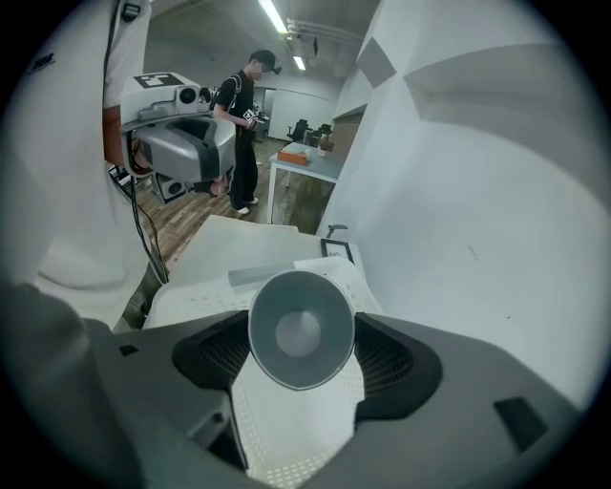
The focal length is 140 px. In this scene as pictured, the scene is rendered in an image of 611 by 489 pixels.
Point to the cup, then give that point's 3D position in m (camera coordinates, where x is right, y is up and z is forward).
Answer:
[301, 329], at (-0.002, -0.068, 0.097)

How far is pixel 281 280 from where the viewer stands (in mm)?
91

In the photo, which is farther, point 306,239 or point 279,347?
point 306,239

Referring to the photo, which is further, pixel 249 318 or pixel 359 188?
pixel 359 188

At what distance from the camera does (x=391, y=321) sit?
0.207 feet

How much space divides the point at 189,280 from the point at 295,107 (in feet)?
19.181

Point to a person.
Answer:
(243, 125)

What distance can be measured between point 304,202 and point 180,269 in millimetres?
2074

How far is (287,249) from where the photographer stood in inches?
18.66

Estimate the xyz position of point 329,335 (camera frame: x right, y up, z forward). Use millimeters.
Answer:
(19, -70, 91)

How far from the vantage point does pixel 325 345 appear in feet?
0.293

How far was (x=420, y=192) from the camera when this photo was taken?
1.502 ft

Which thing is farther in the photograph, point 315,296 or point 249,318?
point 315,296

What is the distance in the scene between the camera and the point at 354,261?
19.51 inches

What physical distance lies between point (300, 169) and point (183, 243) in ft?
4.367

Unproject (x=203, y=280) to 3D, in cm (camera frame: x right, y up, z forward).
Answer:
(-26.6, -10.8, 32.7)

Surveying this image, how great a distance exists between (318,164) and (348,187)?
0.748 meters

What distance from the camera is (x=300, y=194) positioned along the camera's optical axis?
242.7cm

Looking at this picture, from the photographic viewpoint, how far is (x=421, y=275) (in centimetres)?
38.8
